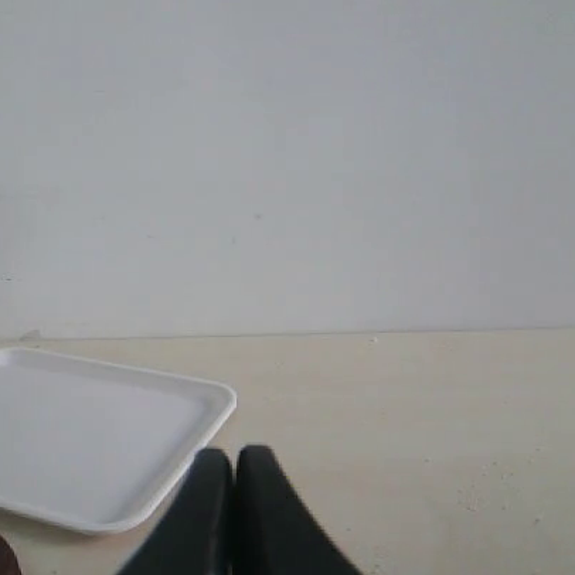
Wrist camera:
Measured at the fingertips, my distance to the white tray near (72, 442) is 17.2 inches.
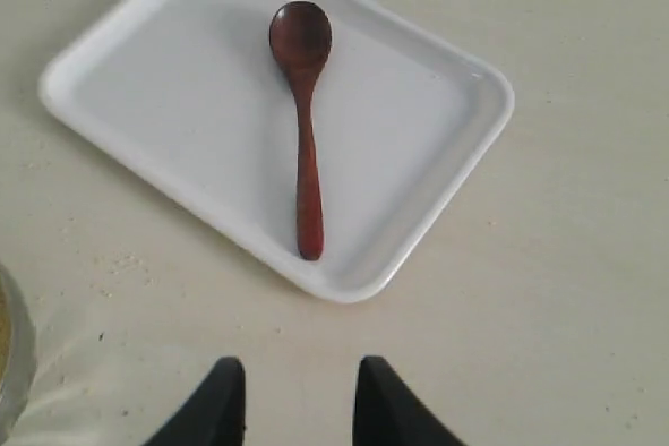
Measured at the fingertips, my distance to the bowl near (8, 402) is 6.9 inches.
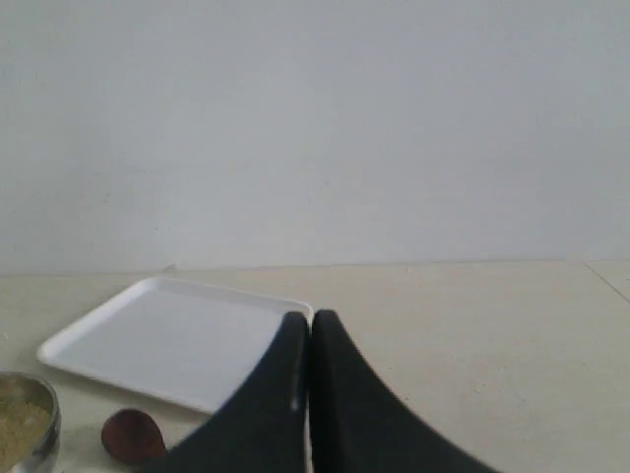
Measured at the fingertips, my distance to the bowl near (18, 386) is 14.8 inches.
